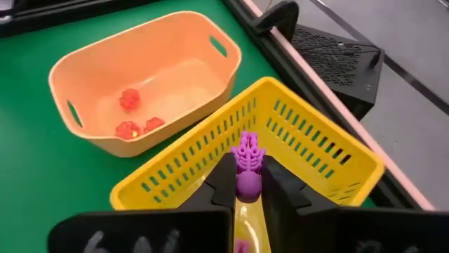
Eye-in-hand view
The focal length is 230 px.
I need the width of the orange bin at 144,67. ~155 millimeters
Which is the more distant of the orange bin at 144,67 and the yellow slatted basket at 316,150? the orange bin
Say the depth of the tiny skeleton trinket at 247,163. ~100 millimeters
